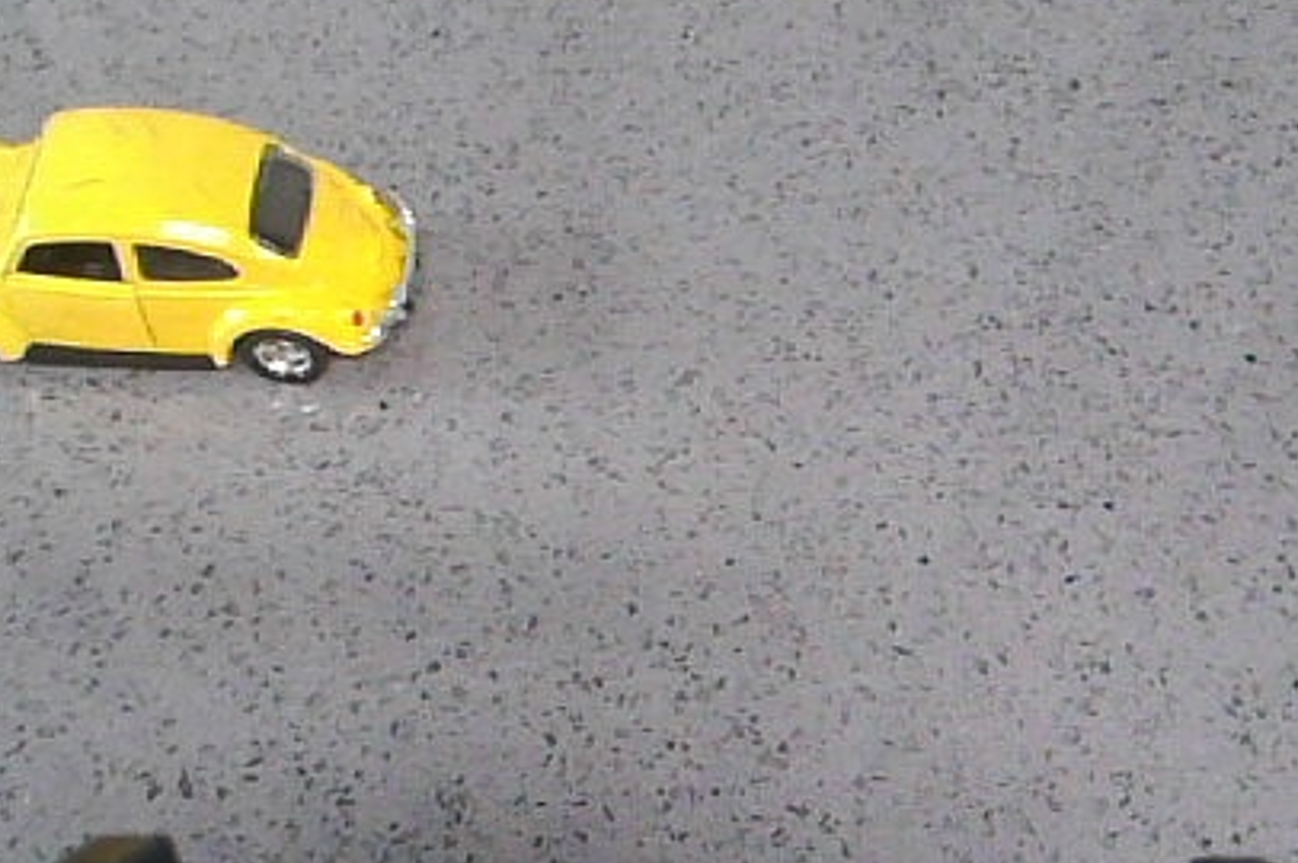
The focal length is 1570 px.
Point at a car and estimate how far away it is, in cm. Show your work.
Position in the image: (135, 234)
Edge pixels: (131, 363), (140, 111)
Span in pixels = sqrt((140 - 131)^2 + (363 - 111)^2) = 252 px
Real span ≈ 5.1 cm
Depth = focal length * real span / span in pixels = 1570 * 5.1 / 252 = 31.8 cm
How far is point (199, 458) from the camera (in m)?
0.321
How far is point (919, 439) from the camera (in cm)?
32.7
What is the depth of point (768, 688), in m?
0.296
